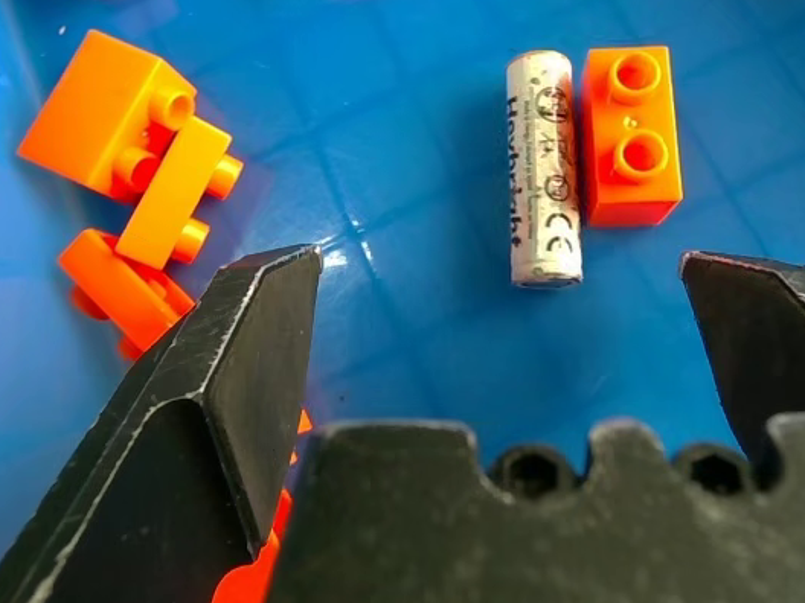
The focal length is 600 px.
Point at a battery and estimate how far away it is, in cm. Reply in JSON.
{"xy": [540, 171], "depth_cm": 12.0}
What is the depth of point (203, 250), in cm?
13.8
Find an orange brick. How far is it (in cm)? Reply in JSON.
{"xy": [633, 134], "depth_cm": 11.7}
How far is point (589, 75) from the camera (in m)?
0.12
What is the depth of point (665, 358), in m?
0.13
